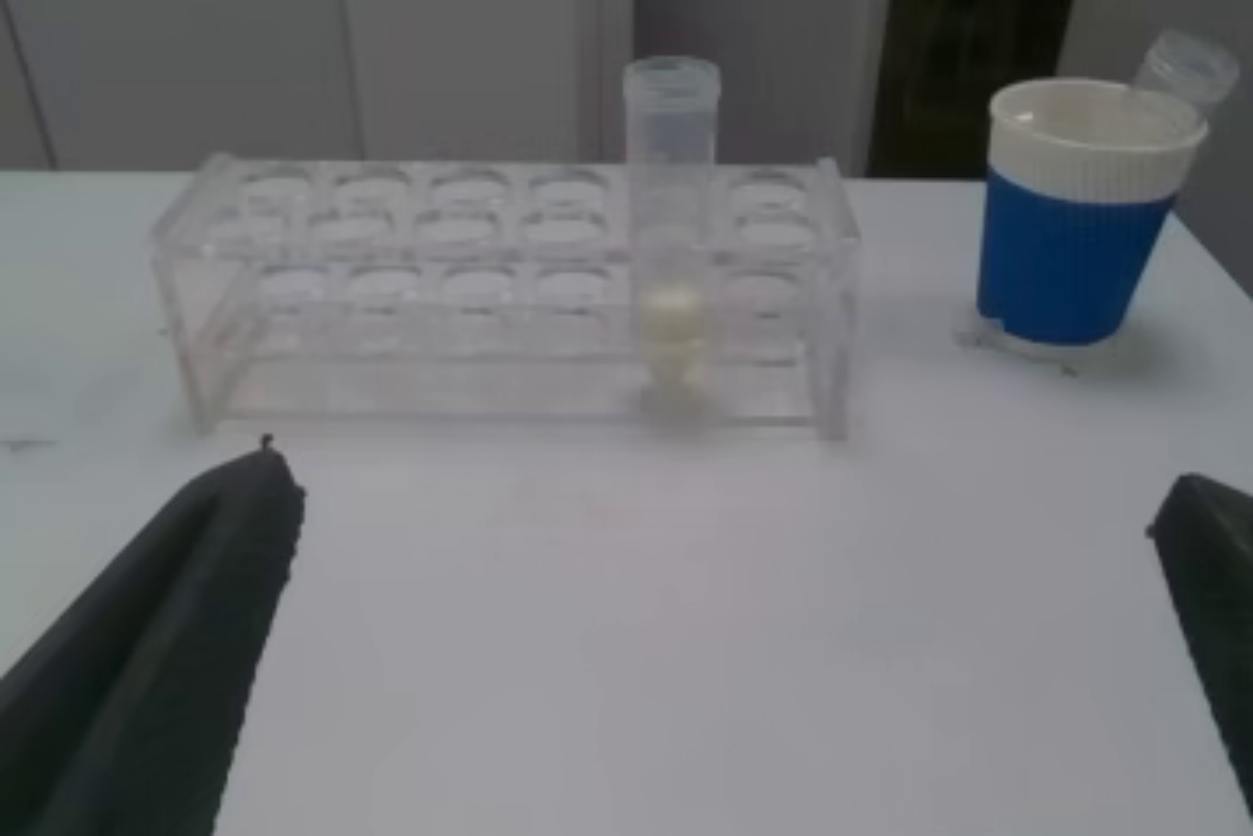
width of the blue paper cup seen at <1048, 239>: 6.1 centimeters
the blue paper cup seen at <1048, 239> length: 10.3 centimeters
estimated depth of the blue paper cup seen at <1048, 239>: 42.3 centimeters
